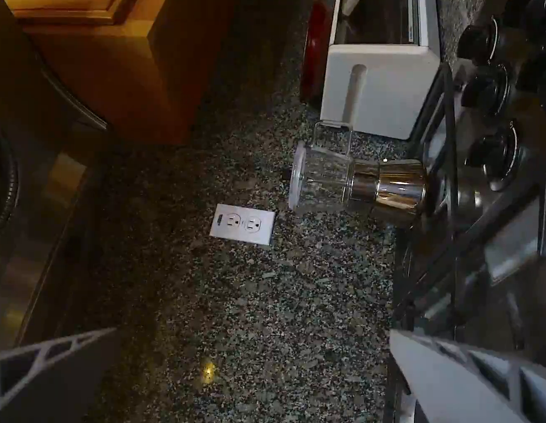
Of the two, the spot at [103, 108] and the spot at [422, 123], the one nearest the camera is the spot at [422, 123].
The camera's distance to the spot at [194, 9] comes out to 762 millimetres.
Looking through the camera, the spot at [232, 246] is about 733 millimetres away.
The distance from the camera to the spot at [230, 310] is 678 millimetres.
The direct distance between the spot at [216, 155] and the spot at [232, 246] works out to 207 millimetres.
